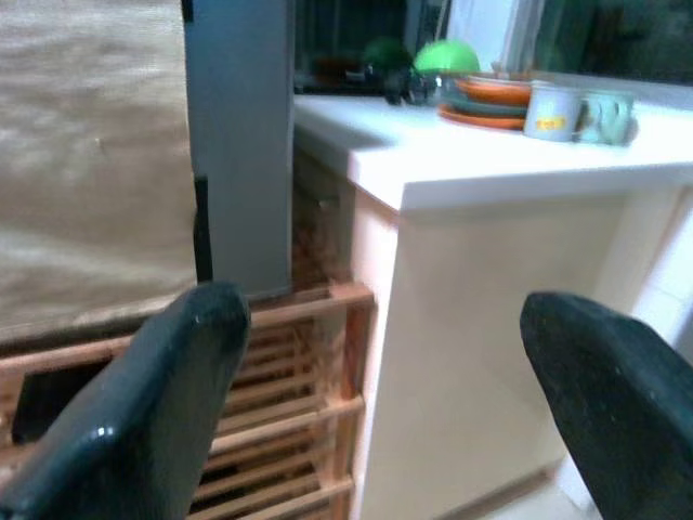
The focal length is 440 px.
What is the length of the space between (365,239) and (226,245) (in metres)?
0.18

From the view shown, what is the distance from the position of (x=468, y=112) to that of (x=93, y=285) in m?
0.70

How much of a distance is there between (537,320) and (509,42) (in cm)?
109.4

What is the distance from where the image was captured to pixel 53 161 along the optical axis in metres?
0.36

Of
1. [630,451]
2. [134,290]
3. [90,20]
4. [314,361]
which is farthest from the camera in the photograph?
[314,361]

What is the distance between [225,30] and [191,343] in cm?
35.7

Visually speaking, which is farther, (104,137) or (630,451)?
(104,137)

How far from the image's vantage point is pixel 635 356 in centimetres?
6.8

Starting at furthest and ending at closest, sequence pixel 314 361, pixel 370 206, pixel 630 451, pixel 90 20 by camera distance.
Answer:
pixel 314 361 → pixel 370 206 → pixel 90 20 → pixel 630 451

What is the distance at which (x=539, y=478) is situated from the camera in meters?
0.98

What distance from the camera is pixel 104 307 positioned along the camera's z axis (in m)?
0.43

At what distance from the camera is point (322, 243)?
0.66m

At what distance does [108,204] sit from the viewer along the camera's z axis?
387 mm

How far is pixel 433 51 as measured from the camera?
104.1 centimetres

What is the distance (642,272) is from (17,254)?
0.85 m

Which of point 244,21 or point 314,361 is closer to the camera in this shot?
point 244,21

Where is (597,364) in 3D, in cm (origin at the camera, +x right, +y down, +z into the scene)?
(4.1, 1.7, 7.4)

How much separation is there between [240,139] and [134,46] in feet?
0.35

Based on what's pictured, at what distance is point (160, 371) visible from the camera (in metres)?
0.07

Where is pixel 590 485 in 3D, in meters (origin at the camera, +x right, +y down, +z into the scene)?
(0.042, 0.039, 0.077)

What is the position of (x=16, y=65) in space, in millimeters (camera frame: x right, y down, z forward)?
(-246, -144, 324)

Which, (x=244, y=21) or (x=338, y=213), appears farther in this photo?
(x=338, y=213)

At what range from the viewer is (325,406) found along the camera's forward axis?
2.162 feet
